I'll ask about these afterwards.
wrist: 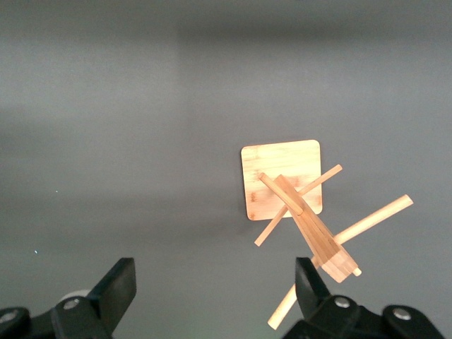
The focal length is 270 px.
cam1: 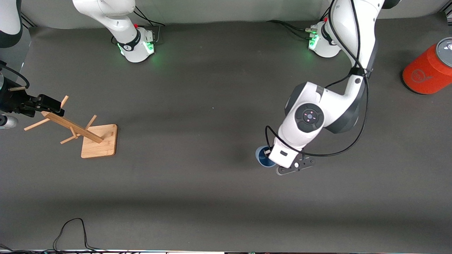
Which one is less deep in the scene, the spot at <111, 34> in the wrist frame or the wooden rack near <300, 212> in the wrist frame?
Closer: the wooden rack near <300, 212> in the wrist frame

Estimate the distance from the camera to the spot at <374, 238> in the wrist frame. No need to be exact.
Its depth is about 60 centimetres.

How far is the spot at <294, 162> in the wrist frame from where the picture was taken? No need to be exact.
Depth: 56 centimetres.

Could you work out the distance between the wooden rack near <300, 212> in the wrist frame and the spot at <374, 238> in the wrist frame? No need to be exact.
~36 centimetres

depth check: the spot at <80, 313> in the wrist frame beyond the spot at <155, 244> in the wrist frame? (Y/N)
N

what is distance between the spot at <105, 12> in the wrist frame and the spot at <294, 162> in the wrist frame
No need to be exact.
I'd say 48 centimetres.

